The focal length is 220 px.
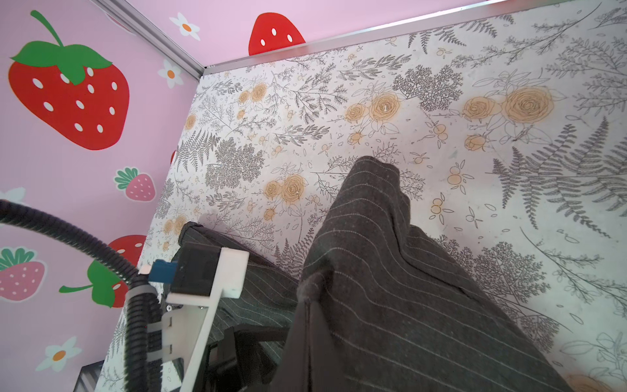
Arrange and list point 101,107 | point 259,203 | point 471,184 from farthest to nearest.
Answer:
point 101,107, point 259,203, point 471,184

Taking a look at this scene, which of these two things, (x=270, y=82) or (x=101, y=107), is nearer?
(x=270, y=82)

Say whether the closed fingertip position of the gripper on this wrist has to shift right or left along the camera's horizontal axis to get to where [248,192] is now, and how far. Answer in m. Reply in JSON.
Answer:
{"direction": "left", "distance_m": 0.109}

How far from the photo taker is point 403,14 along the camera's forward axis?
0.333 meters

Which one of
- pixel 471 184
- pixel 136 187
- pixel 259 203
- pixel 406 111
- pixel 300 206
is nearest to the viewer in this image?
pixel 471 184

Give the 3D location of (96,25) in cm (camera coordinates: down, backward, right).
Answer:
(-31.9, -45.0, -43.8)

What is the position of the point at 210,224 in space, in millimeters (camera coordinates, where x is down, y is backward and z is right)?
(60, -417, -189)

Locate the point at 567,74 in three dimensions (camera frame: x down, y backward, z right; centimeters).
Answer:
(-10.9, -21.9, 25.7)

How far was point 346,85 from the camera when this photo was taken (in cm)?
34.5

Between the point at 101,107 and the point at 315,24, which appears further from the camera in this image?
the point at 101,107

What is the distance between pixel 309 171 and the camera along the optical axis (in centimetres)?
33.8

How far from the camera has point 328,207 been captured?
308 millimetres

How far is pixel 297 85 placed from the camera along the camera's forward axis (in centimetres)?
39.7

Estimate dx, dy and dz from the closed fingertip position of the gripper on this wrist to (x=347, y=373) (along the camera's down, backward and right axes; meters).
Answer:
(0.031, -0.010, 0.019)

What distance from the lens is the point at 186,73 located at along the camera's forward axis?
603 millimetres

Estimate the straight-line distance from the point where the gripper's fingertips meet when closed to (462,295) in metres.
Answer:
0.163

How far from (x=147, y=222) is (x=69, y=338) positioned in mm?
260

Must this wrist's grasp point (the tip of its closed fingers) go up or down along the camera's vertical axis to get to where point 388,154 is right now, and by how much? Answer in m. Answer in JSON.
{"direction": "up", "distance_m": 0.095}

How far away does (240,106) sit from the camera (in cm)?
46.2

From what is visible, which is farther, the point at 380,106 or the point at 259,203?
the point at 259,203

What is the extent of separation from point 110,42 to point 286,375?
2.242ft

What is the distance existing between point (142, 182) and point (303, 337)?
637 mm

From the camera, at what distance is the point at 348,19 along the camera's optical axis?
0.369 m

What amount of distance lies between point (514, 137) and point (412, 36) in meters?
0.188

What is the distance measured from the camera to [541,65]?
230 mm

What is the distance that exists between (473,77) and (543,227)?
16.9 cm

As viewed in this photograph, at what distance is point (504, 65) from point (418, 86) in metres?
0.088
